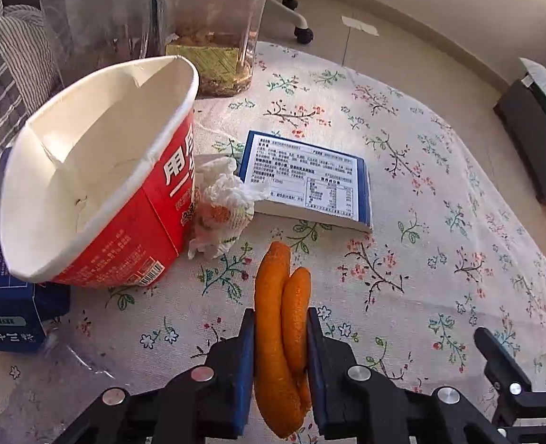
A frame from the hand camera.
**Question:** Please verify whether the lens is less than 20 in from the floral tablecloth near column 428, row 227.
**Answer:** yes

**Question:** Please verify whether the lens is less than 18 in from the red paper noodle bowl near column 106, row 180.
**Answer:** yes

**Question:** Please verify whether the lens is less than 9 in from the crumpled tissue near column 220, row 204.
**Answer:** yes

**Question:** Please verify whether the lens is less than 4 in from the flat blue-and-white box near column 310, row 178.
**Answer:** no

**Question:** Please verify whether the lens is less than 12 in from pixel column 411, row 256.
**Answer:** yes

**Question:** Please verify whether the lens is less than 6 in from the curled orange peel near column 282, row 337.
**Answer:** yes

